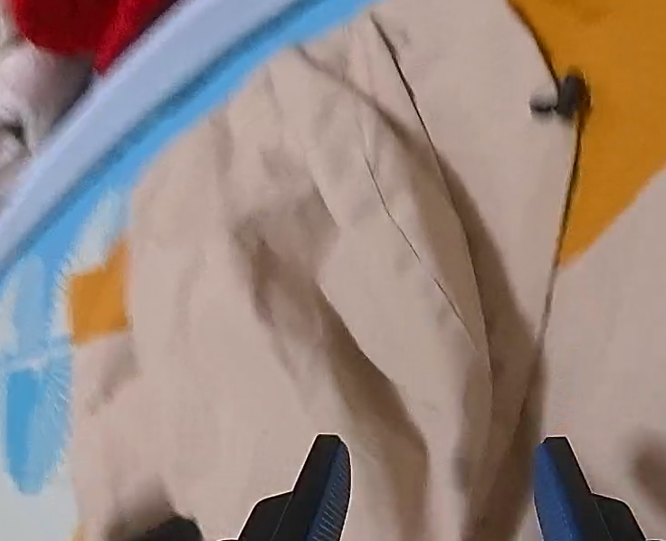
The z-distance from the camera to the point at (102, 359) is 379 mm.
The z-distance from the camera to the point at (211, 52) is 489 mm.
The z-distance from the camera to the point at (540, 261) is 216 mm.
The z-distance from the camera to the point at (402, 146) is 249 mm.
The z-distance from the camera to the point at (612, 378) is 182 mm.
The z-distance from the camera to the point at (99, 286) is 418 mm.
